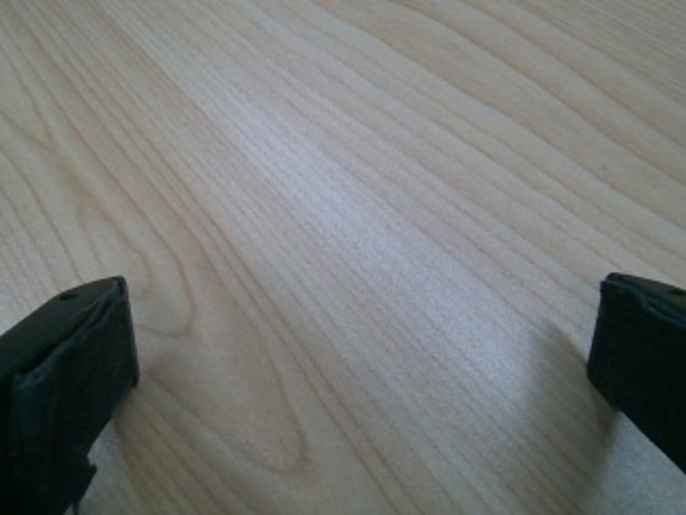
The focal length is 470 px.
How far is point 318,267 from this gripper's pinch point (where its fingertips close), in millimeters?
12

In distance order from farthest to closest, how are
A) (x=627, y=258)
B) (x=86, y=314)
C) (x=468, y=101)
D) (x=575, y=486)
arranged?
(x=468, y=101) > (x=627, y=258) > (x=575, y=486) > (x=86, y=314)

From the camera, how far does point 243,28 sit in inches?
5.57

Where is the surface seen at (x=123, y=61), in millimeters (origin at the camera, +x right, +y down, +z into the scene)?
(-65, -58, 133)

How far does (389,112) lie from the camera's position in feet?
0.420

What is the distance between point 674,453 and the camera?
0.071m

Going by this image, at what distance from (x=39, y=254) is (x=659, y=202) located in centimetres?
14.9

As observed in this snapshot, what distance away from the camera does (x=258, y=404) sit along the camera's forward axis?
9.1 cm

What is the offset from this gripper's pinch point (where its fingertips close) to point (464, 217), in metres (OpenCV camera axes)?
(0.026, -0.016, 0.001)

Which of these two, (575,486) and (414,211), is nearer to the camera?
(575,486)

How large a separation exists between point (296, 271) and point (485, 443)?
52mm

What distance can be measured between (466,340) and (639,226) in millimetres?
54

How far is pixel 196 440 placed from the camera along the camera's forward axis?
0.088m

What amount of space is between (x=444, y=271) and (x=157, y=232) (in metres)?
0.067

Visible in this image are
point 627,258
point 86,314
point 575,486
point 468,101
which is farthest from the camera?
point 468,101

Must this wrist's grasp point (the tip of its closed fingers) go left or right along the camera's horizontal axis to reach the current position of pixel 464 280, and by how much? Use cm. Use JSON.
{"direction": "right", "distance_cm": 2.4}

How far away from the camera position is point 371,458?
0.088m

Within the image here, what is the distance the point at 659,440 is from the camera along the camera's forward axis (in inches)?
2.87

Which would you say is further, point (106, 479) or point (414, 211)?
point (414, 211)

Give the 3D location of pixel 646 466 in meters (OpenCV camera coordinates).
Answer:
(0.057, 0.039, 0.090)

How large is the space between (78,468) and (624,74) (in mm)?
163

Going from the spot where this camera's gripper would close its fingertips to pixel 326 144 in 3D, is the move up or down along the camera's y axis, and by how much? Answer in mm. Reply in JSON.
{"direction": "up", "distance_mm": 36}

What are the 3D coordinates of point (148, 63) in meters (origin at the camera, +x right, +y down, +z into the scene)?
(-0.057, -0.057, 0.133)

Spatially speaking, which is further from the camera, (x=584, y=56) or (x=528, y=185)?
(x=584, y=56)

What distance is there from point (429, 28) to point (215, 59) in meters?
0.066

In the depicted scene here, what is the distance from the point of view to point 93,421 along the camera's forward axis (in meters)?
0.066

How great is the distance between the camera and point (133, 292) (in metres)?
0.101
